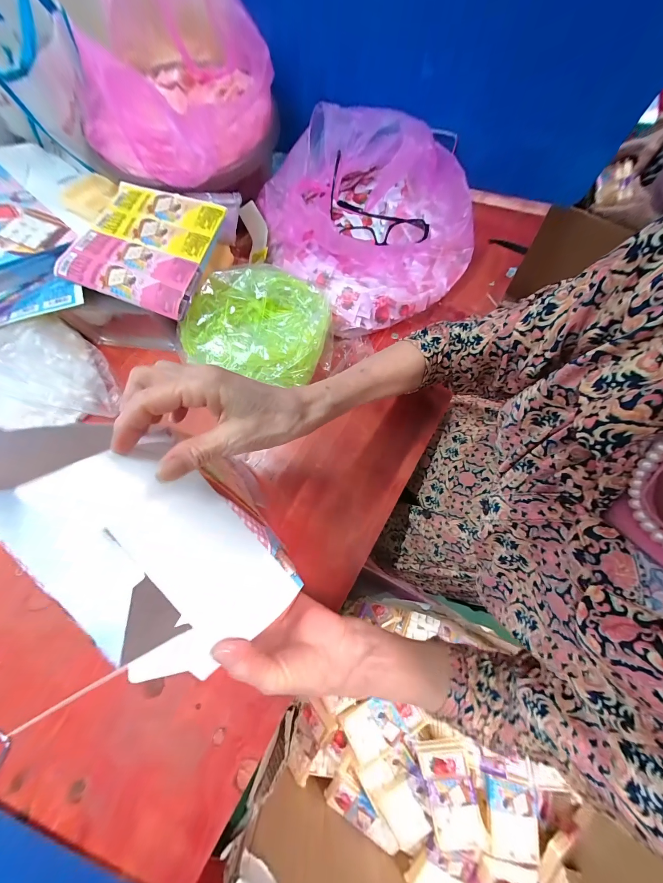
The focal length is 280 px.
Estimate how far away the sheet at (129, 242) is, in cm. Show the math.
Edges: (61, 255), (189, 302)
Real span ≈ 17.9 cm
Apparent span = √((189 - 61)² + (302 - 255)²) = 136 px
Distance = focal length · real span / apparent span = 280 · 17.9 / 136 = 36.9 cm
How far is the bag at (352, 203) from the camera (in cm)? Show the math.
Edges: (365, 107), (365, 332)
Real span ≈ 32.8 cm
Apparent span = 332 - 107 = 225 px
Distance = focal length · real span / apparent span = 280 · 32.8 / 225 = 40.8 cm
